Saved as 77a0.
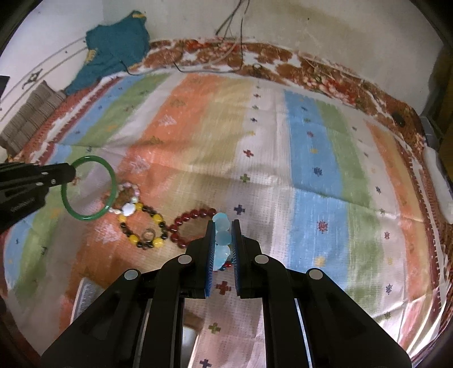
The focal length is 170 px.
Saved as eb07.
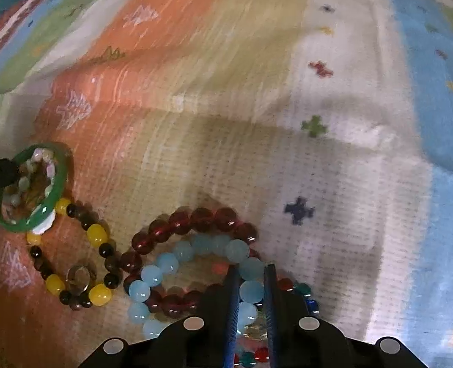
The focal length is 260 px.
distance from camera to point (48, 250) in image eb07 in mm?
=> 147 millimeters
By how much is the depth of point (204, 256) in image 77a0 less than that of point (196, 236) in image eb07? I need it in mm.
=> 64 millimeters
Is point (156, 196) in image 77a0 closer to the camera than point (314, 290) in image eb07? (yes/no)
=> no
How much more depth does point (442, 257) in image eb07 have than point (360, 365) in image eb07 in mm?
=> 69 millimeters
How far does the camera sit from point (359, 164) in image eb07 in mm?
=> 147 millimeters
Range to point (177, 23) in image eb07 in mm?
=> 217 millimeters
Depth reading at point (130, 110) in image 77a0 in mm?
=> 384 millimeters
